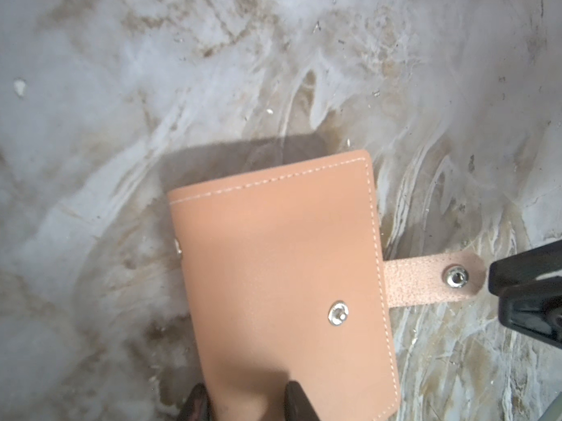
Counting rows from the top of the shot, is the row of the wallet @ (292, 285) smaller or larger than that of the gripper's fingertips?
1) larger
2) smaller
2
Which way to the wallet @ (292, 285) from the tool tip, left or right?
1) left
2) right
2
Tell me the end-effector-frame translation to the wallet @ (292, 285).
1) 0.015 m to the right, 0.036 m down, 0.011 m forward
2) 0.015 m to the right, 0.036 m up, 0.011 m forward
2
